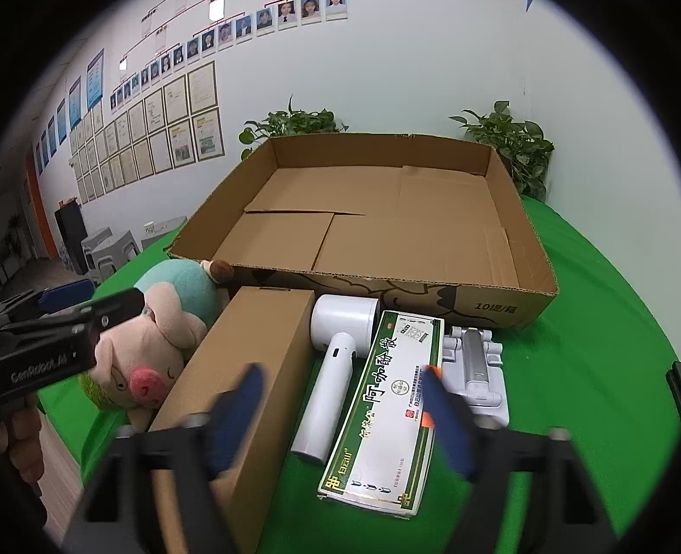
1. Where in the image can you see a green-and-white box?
(382, 407)
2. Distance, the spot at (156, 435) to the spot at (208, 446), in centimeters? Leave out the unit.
2.0
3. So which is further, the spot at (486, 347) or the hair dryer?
spot at (486, 347)
